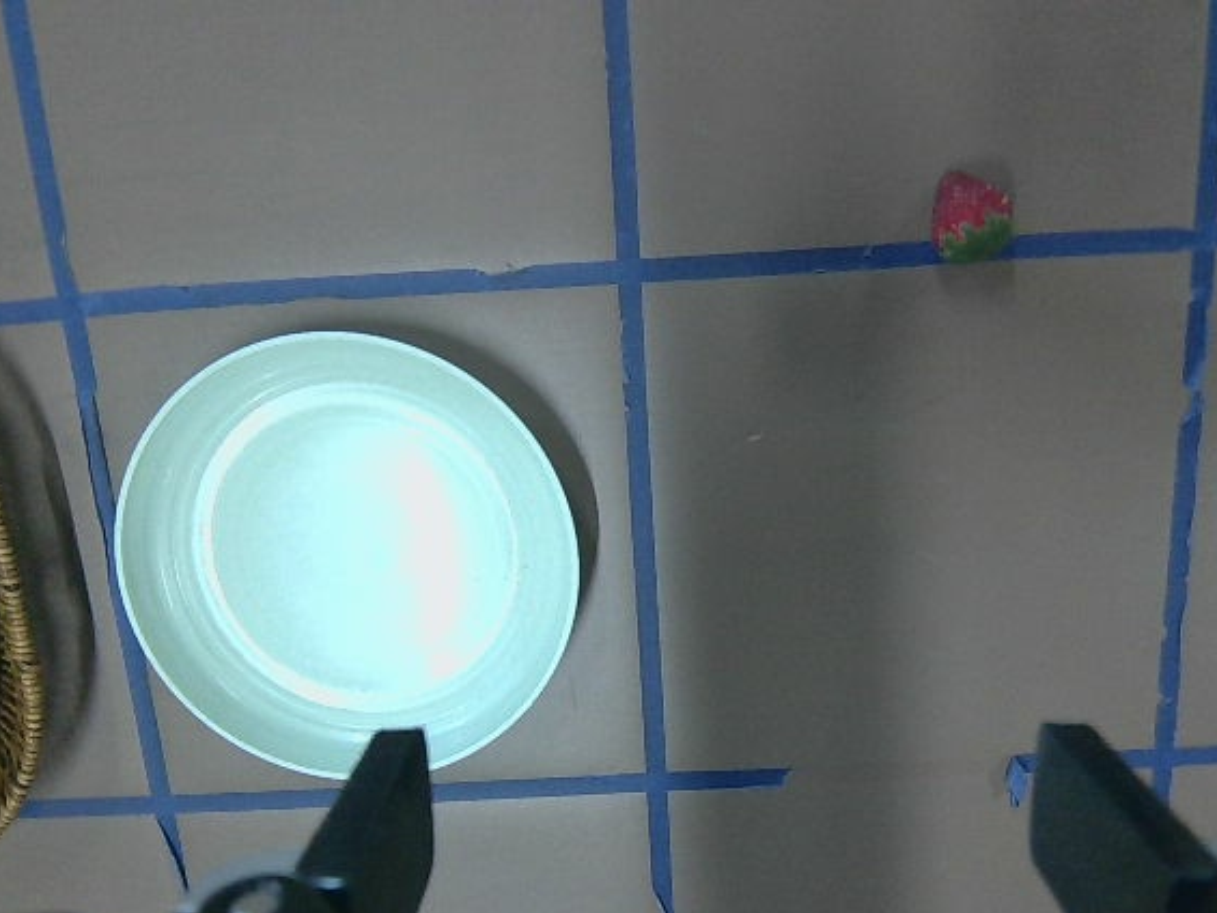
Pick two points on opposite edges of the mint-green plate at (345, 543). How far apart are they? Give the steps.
Physical size: about 19.6 cm
Edges: (120, 577), (574, 527)
Apparent size = sqrt((574 - 120)^2 + (577 - 527)^2) = 457 px
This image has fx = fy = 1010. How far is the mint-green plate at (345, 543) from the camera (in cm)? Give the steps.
Depth = focal length * physical size / apparent size = 1010 * 19.6 / 457 = 43.3 cm
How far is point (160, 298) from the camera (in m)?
0.425
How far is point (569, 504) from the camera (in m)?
0.446
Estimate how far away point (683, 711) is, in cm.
47.1
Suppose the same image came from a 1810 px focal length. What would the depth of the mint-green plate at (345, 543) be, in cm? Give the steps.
Depth = focal length * physical size / apparent size = 1810 * 19.6 / 457 = 77.6 cm
